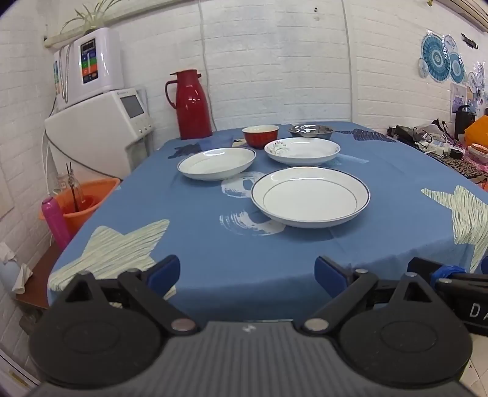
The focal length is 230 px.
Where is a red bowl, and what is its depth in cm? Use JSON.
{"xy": [261, 136], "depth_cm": 59.5}
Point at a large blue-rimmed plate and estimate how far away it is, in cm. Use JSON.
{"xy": [310, 198], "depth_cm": 34.9}
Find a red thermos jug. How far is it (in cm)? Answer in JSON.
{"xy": [191, 104], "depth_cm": 81.5}
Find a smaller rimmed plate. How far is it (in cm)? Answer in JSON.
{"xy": [217, 163], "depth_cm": 52.7}
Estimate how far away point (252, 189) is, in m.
0.34
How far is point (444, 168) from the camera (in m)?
0.42
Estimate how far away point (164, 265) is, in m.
0.12
